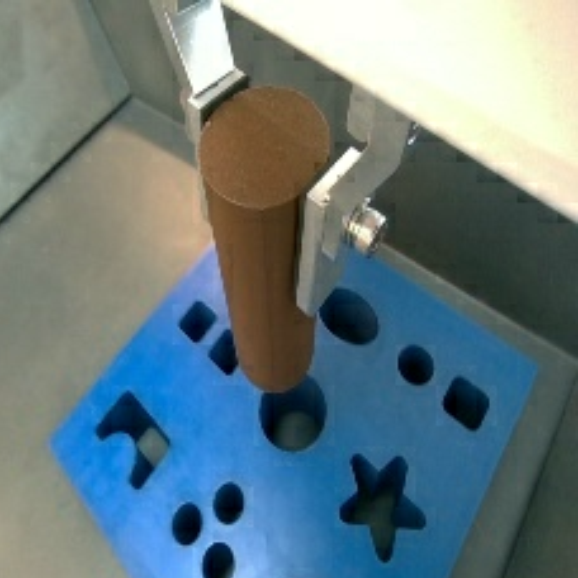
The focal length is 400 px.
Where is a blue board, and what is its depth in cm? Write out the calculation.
Location: (226, 503)
Endpoints: (102, 376), (464, 536)
Span in pixels = sqrt((464 - 102)^2 + (536 - 376)^2) = 396 px
Actual span ≈ 24.2 cm
Distance from the camera = focal length * actual span / span in pixels = 400 * 24.2 / 396 = 24.4 cm
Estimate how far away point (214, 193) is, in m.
0.12
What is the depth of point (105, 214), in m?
0.44
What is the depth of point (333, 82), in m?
0.33
